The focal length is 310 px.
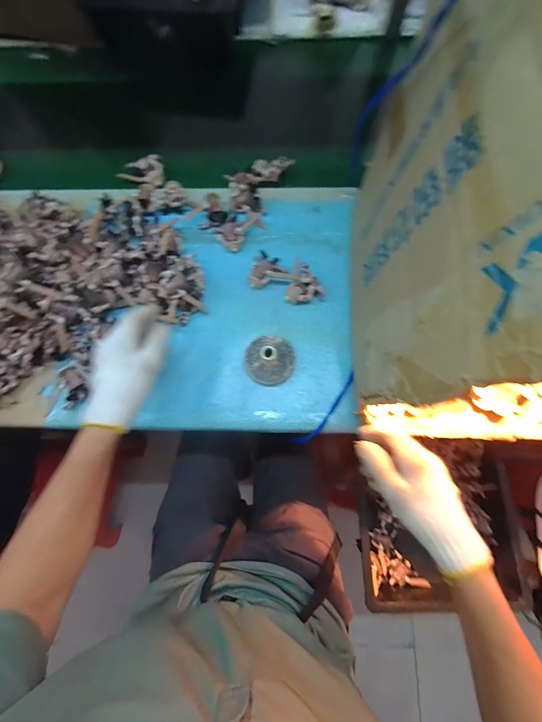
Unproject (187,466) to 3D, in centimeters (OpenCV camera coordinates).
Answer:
(-16.2, 20.6, 60.2)

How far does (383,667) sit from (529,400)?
1.032m

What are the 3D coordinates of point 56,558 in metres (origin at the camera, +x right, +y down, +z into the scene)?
(-0.236, 0.218, 0.340)

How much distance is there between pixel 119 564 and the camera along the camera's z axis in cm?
103.2

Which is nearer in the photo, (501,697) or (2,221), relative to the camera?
(501,697)

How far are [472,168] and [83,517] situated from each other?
1.657 feet

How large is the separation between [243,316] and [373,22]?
2.371 feet

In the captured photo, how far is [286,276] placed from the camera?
515 millimetres

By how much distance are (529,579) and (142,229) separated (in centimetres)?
103.1

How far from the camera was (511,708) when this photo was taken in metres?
0.279

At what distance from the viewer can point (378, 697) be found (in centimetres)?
93.3

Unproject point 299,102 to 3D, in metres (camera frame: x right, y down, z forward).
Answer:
(0.083, -0.749, 0.894)

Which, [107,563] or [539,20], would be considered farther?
[107,563]

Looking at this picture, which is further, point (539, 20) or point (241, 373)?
point (241, 373)

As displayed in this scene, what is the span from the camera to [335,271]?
0.517 m

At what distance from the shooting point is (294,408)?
0.469 metres

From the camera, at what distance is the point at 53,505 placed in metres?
0.345

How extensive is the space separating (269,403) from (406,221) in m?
0.296

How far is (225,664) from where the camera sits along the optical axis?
273 mm

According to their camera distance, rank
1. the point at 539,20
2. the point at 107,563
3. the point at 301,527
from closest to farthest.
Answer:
1. the point at 539,20
2. the point at 301,527
3. the point at 107,563

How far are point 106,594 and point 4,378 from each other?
35.55 inches

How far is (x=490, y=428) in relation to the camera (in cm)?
44.5

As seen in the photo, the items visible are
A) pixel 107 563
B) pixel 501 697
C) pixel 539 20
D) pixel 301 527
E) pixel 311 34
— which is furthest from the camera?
pixel 107 563
